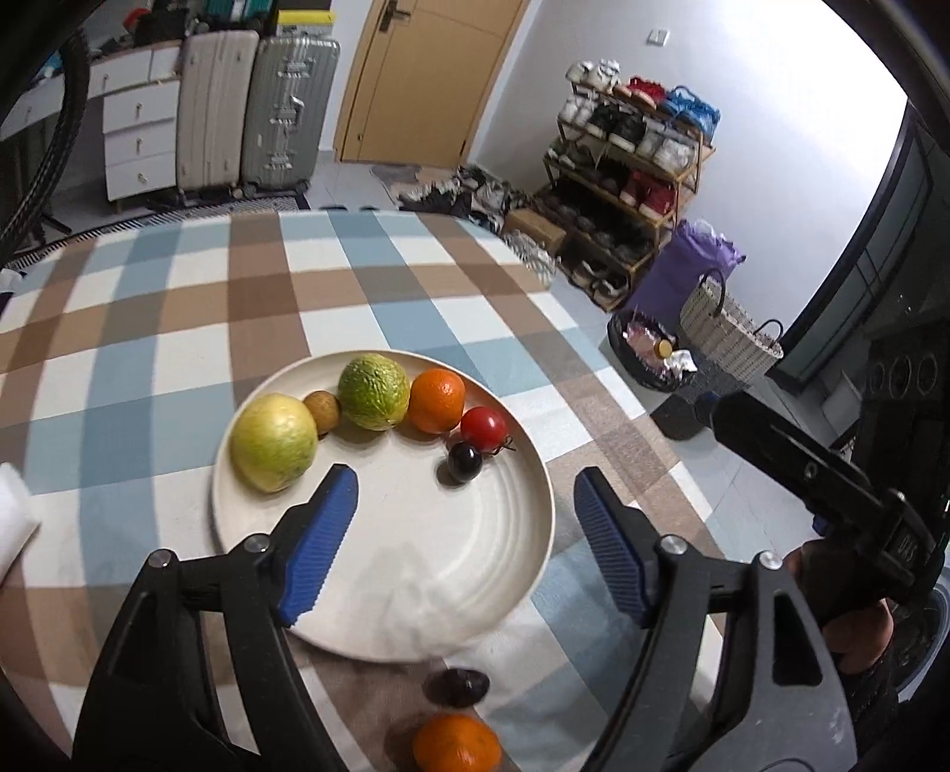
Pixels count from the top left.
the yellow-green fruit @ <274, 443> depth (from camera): 6 in.
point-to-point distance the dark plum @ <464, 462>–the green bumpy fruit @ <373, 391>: 3 in.
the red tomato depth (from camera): 9 in.
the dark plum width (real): 1 in.
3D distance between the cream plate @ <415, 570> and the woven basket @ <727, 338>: 39 in.
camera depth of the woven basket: 32 in.
